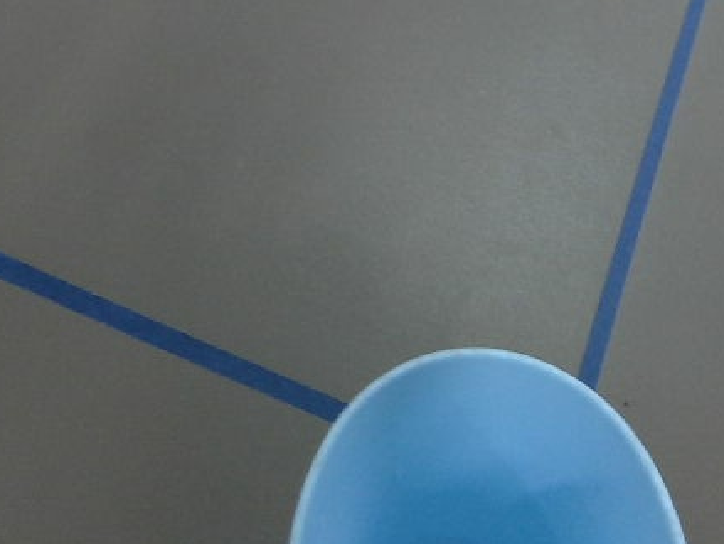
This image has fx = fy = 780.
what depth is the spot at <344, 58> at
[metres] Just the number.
0.401
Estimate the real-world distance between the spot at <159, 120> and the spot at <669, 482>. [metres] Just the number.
0.289
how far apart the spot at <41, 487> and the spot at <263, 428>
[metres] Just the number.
0.085
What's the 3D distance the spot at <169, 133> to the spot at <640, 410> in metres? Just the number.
0.256
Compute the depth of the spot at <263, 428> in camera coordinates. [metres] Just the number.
0.329
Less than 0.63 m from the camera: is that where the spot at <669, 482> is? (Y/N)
Y
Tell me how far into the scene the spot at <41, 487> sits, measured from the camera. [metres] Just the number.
0.308
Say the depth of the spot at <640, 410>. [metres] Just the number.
0.358
